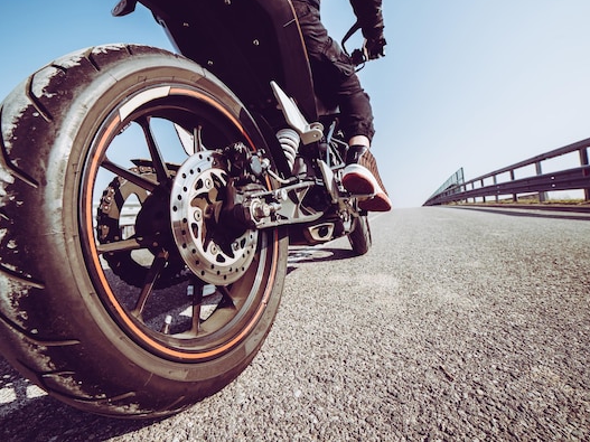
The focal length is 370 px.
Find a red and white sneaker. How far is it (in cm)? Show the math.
Location: (365, 180)
Endpoints: (350, 147), (378, 210)
Size in the image = sqrt((378 - 350)^2 + (210 - 147)^2) = 69 px
Actual size: about 22.5 cm
Distance from the camera = focal length * actual size / size in the image = 370 * 22.5 / 69 = 120.7 cm
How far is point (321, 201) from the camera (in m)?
1.230
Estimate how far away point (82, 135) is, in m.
0.577
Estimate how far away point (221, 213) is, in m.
0.840
